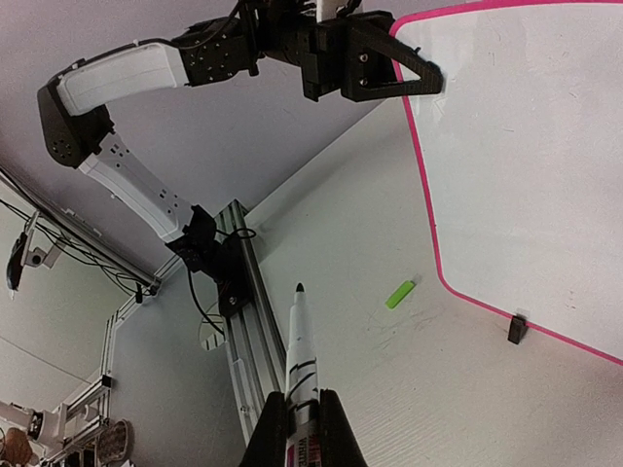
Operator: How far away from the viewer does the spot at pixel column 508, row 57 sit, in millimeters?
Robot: about 155 millimeters
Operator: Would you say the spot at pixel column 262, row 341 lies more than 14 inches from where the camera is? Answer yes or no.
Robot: yes
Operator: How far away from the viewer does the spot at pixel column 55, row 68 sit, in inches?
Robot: about 18.5 inches
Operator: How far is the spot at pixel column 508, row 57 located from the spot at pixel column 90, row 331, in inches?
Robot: about 63.8 inches
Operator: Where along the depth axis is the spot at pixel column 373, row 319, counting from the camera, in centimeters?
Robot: about 40.9 centimeters
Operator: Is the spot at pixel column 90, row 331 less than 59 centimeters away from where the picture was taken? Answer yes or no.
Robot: no
